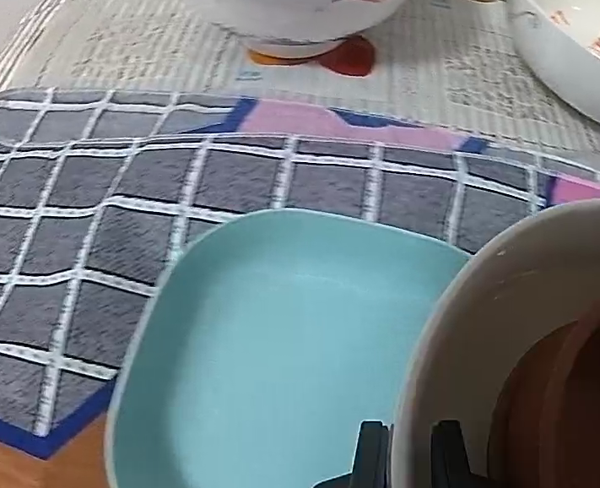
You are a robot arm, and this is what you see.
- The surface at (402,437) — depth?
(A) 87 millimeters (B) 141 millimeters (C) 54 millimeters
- (A) 87 millimeters
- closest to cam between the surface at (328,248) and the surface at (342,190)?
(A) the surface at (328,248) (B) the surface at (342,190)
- (A) the surface at (328,248)
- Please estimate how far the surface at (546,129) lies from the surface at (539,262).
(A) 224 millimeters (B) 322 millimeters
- (A) 224 millimeters
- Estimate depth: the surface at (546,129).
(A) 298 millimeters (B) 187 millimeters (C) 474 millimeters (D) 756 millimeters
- (A) 298 millimeters
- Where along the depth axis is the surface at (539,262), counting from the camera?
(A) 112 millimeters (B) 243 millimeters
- (A) 112 millimeters
